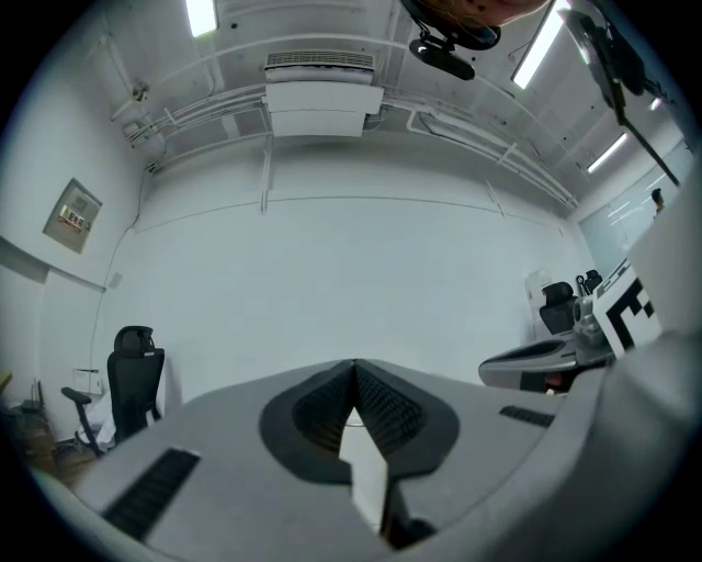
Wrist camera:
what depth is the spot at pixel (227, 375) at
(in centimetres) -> The spot at pixel (227, 375) sits about 74.8 cm away.
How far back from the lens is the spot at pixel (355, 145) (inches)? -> Approximately 59.1 in.
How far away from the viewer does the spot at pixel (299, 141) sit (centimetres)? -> Depth: 144.7 cm.
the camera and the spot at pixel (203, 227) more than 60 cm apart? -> Yes
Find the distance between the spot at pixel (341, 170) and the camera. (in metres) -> Depth: 1.329 m.
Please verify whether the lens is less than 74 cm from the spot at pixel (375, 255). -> No
